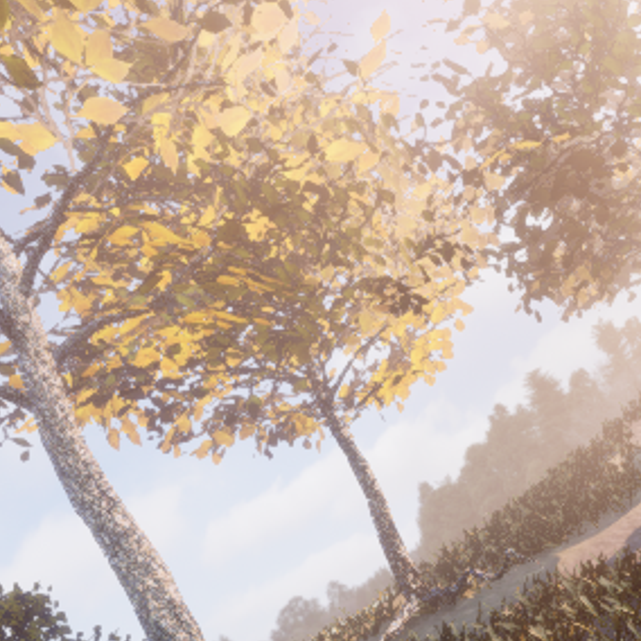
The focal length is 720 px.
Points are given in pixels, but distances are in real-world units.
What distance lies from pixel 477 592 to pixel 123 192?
16703mm

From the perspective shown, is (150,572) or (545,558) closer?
(150,572)

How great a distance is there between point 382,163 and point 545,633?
16072 millimetres

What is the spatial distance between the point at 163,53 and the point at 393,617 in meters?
19.9

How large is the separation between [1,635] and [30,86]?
398 inches

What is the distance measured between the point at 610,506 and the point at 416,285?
10083mm

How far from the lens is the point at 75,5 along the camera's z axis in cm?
1772

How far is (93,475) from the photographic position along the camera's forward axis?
58.9ft

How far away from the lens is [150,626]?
52.5ft

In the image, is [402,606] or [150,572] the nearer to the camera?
[150,572]

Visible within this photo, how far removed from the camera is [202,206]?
2858 centimetres

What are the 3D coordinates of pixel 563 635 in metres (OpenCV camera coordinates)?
(4.76, 6.22, 12.87)

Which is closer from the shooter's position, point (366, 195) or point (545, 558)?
point (545, 558)

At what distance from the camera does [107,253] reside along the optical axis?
96.3ft

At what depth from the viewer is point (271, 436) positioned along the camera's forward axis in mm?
31779

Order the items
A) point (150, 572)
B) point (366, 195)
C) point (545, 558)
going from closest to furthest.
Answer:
point (150, 572)
point (545, 558)
point (366, 195)

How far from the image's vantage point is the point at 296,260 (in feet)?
84.5

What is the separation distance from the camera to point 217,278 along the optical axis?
20229mm

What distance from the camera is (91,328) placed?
21325 mm

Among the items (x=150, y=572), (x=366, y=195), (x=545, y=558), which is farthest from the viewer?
(x=366, y=195)

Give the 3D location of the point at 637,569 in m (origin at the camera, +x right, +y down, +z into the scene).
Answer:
(7.10, 5.56, 14.56)

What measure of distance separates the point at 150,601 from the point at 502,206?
17435 mm

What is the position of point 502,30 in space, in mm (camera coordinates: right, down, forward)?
(5644, -8410, 23080)
